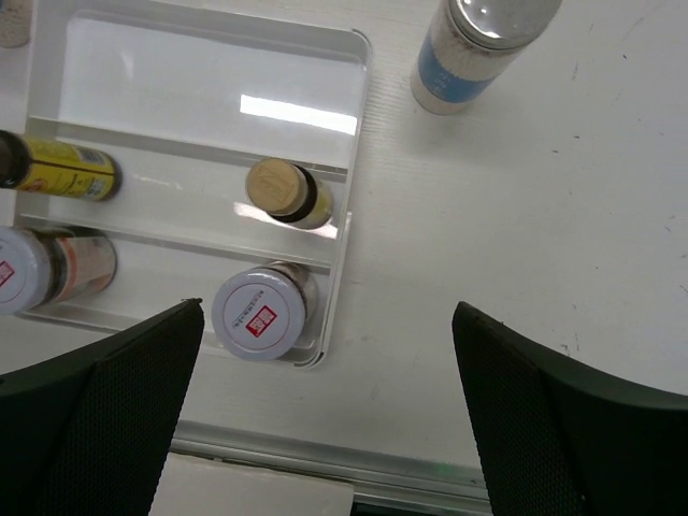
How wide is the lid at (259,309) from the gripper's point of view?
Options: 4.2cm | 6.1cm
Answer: 6.1cm
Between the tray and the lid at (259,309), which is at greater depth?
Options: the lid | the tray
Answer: the tray
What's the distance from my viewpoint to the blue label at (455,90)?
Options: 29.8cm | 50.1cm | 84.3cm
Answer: 29.8cm
